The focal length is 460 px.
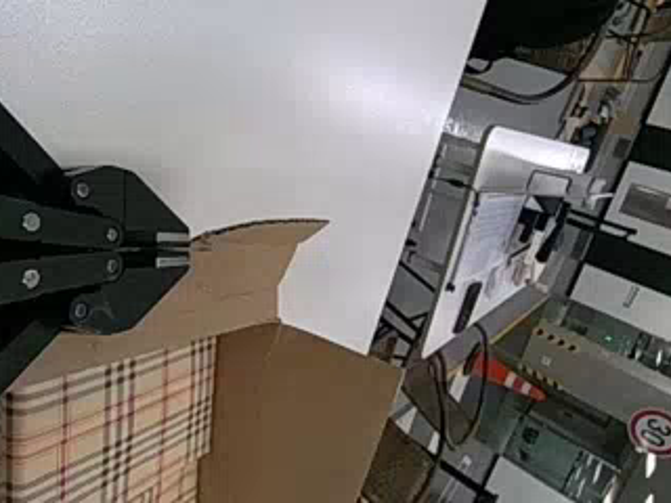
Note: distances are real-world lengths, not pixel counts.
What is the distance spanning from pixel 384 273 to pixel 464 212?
0.516 metres

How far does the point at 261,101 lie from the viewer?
310 millimetres

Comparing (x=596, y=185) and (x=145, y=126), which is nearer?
(x=145, y=126)

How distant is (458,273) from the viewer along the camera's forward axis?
107.6cm

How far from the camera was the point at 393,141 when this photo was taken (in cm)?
44.9

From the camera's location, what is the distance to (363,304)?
54.2 cm

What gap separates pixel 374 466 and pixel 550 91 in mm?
1377

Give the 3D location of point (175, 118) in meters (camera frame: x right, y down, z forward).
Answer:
(-0.092, -0.077, 0.270)

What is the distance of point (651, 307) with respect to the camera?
26.861ft

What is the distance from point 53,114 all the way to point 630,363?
860.2cm

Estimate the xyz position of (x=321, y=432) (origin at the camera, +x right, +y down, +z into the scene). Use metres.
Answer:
(-0.007, 0.102, 0.257)

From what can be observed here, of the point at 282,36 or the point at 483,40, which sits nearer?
the point at 282,36

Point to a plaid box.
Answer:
(116, 418)

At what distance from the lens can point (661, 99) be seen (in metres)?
7.587

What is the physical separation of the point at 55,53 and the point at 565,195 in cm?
130.5

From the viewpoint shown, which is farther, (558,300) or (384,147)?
(558,300)

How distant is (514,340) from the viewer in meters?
7.670

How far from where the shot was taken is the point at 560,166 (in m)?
1.493
